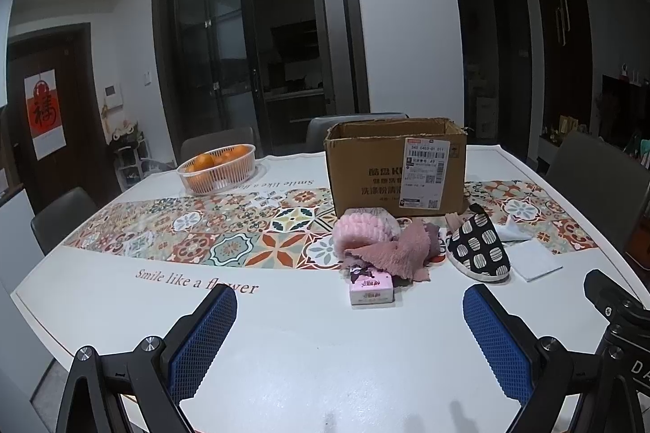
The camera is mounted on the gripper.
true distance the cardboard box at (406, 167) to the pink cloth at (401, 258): 16.9 centimeters
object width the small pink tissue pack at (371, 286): 5.1 centimeters
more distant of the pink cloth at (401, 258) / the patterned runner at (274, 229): The patterned runner
